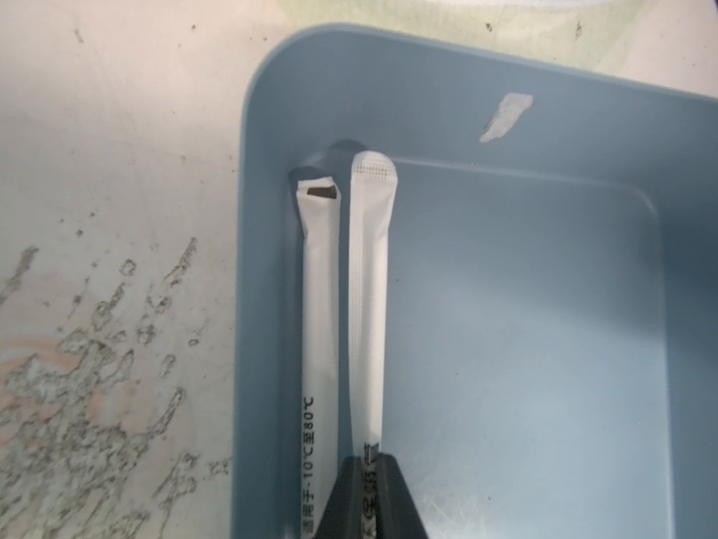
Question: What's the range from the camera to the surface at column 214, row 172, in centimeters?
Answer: 10.6

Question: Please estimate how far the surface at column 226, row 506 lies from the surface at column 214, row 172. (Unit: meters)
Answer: 0.104

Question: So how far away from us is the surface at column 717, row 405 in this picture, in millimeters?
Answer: 113

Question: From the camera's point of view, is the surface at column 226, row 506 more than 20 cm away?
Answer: No.

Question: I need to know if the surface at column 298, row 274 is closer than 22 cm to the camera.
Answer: Yes.

